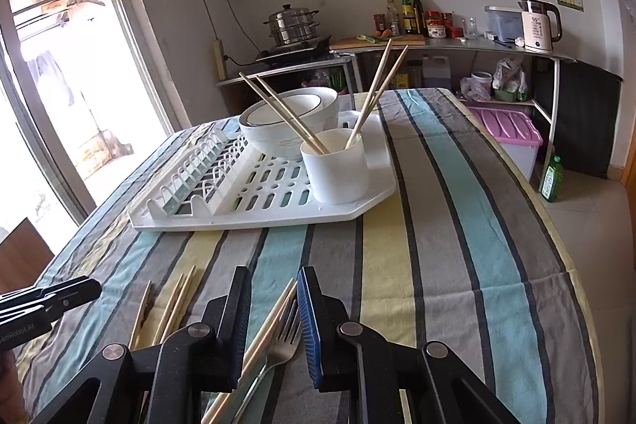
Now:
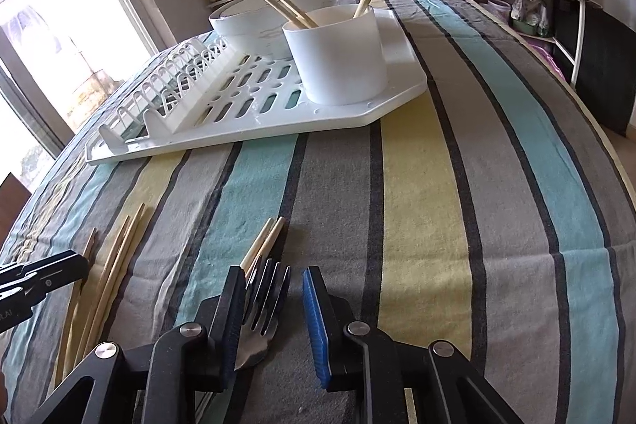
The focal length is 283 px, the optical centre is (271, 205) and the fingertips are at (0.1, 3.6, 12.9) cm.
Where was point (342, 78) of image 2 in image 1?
[339, 186]
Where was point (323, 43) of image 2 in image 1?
[327, 164]
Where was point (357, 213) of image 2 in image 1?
[346, 274]
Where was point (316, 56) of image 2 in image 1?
[322, 172]
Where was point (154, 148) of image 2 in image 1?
[198, 225]
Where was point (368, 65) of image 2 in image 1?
[356, 176]
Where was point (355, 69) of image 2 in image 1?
[347, 179]
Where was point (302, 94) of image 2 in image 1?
[310, 193]
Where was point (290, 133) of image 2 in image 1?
[303, 224]
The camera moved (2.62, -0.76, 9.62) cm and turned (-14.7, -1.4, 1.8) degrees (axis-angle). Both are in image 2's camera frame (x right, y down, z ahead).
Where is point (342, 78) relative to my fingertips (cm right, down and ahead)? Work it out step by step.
In image 1: (339, 186)
Lens distortion: too large to triangulate
Depth by eye ≈ 17.0 cm
Right of the camera ≈ 4.7 cm
Down from the camera ≈ -8.4 cm
From the fingertips = (right, down, depth) - fingertips = (4.7, -8.4, 17.0) - (0.1, 3.6, 12.9) = (4.6, -12.0, 4.1) cm
Would closing now pinch that exact spot? no
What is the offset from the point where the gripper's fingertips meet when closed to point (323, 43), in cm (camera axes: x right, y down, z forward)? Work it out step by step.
In image 1: (327, 164)
Lens distortion: too large to triangulate
Depth by eye ≈ 15.3 cm
Right of the camera ≈ 3.2 cm
Down from the camera ≈ -10.0 cm
From the fingertips = (right, down, depth) - fingertips = (3.2, -10.0, 15.3) - (0.1, 3.6, 12.9) = (3.1, -13.6, 2.4) cm
Would closing now pinch that exact spot? no
